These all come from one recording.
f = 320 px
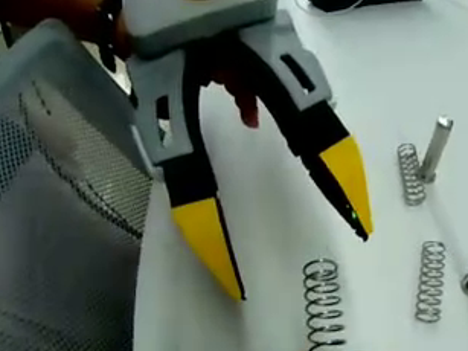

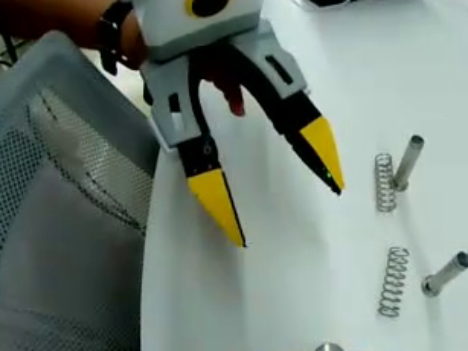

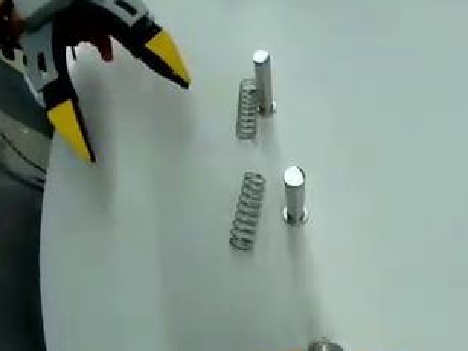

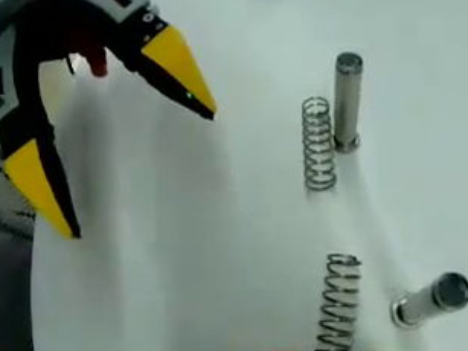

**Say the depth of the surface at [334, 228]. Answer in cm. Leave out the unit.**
14.4

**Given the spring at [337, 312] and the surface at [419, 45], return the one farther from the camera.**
surface at [419, 45]

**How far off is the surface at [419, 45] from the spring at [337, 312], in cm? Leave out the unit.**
19.4

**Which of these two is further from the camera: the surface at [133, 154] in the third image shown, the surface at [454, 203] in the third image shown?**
surface at [133, 154] in the third image shown

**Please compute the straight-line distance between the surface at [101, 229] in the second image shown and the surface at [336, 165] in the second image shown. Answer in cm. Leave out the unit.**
23.6

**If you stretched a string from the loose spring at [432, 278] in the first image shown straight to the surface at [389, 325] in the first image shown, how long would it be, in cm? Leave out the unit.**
4.3

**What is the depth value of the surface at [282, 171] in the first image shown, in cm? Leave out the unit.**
24.8

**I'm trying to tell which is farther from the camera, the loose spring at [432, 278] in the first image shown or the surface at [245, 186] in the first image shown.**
surface at [245, 186] in the first image shown

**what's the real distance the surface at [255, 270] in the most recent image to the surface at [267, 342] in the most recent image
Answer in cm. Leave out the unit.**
3.4

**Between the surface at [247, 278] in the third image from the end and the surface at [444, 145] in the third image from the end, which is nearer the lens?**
surface at [247, 278] in the third image from the end

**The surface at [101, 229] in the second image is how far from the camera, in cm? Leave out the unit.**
30.4

